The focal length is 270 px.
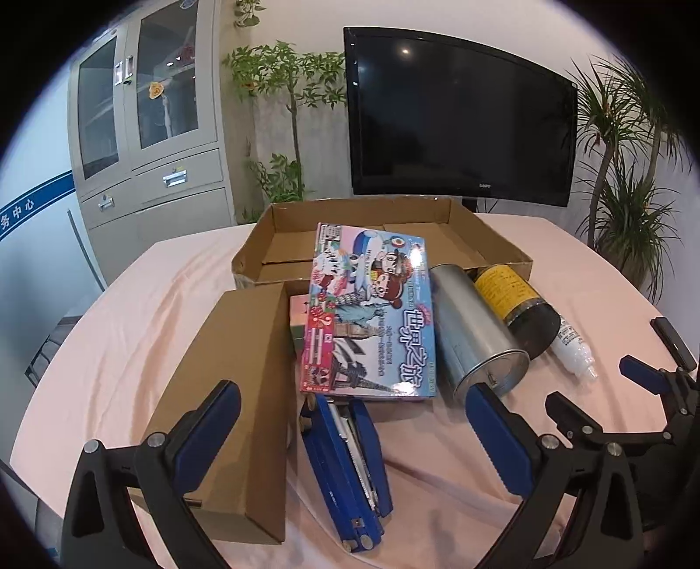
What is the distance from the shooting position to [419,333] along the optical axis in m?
0.27

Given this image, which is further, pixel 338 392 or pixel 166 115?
pixel 166 115

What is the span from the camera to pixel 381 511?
0.15m

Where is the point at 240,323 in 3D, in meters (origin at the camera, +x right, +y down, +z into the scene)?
(-0.107, 0.024, 0.247)

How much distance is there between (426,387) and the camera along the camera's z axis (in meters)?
0.24

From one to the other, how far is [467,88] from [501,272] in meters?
0.84

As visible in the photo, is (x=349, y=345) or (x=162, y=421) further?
(x=349, y=345)

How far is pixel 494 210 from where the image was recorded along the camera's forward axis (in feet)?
3.55

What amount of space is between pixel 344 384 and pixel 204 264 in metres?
0.44

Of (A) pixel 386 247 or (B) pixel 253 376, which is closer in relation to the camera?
(B) pixel 253 376

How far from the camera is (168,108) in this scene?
0.69 m

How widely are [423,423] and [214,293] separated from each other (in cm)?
38.4

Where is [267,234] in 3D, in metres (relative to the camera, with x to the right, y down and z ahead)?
(-0.178, -0.137, 0.549)

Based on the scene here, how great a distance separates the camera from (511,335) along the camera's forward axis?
22.9cm

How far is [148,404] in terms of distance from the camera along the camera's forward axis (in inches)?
9.89

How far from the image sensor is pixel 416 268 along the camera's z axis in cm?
30.1

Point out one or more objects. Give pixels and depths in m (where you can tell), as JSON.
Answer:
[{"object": "grey cabinet", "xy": [145, 131]}, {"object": "silver tin", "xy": [473, 333]}, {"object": "yellow label", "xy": [516, 302]}, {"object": "open cardboard tray", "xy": [280, 219], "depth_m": 0.606}, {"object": "white bottle", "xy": [573, 346]}, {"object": "colourful game box", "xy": [372, 311], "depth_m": 0.274}]

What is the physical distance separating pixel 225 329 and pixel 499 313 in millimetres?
293
